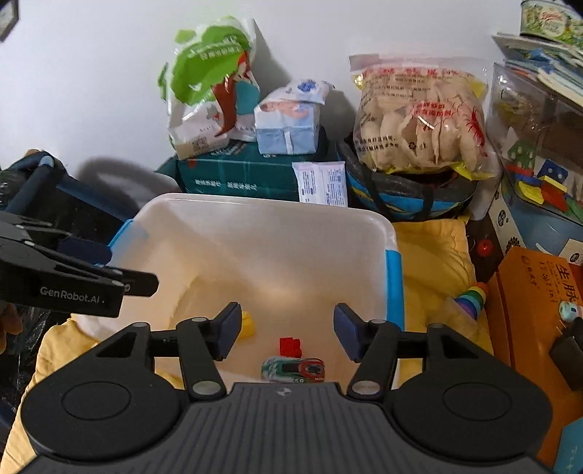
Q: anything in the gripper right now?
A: no, nothing between the jaws
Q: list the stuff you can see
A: A white bin with small red, yellow and green items, a green-and-white bag, a clear bag of tan pieces, a dark green box, an orange box and yellow cloth.
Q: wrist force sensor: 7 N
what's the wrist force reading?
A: 7 N
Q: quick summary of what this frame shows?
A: A black gripper is over a white bin with a few small items in it, with bags, packs and boxes crowded around it.
Q: From where this photo was taken, how far away is the point at (288, 128)? Round it.
A: 42 cm.
